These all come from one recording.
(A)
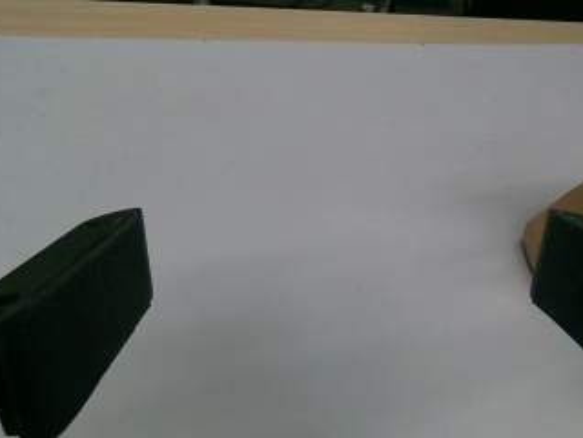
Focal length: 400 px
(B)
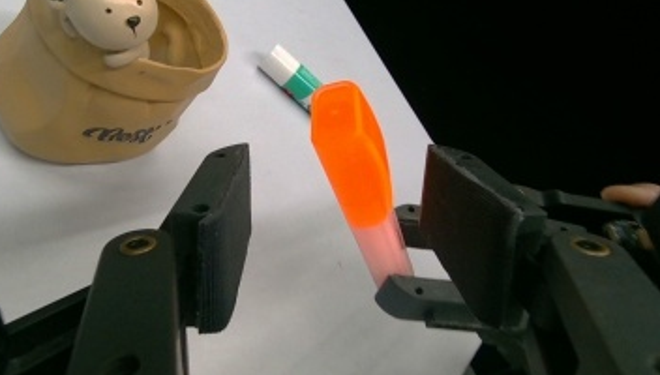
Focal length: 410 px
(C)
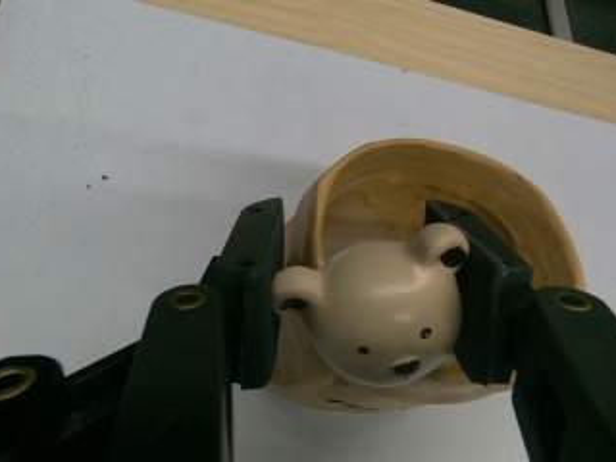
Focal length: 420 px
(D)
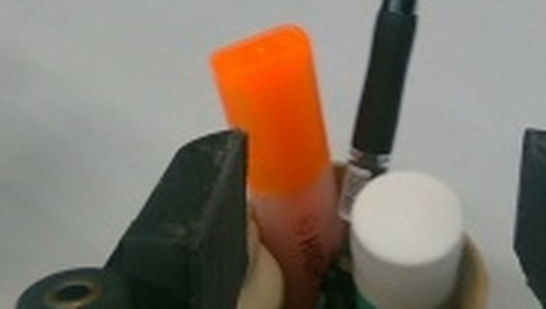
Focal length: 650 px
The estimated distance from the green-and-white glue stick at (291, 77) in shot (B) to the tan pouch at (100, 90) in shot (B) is 8 inches.
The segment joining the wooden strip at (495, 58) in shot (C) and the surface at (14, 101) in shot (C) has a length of 11 inches.
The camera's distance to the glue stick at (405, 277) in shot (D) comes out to 6 inches.
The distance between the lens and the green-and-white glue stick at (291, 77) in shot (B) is 13 inches.
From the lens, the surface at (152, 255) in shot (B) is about 3 inches away.
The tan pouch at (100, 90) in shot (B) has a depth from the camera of 6 inches.
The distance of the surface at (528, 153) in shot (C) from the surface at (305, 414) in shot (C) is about 7 inches.
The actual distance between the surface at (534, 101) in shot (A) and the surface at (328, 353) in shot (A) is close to 12 inches.
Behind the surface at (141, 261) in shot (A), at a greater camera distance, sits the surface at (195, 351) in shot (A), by 3 inches.
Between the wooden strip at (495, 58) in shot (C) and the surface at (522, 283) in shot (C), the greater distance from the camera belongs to the wooden strip at (495, 58) in shot (C).
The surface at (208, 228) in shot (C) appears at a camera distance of 7 inches.
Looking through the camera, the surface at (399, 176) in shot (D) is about 6 inches away.
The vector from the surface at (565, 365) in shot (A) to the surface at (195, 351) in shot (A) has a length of 7 inches.
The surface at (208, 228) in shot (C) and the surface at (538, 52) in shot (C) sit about 11 inches from each other.
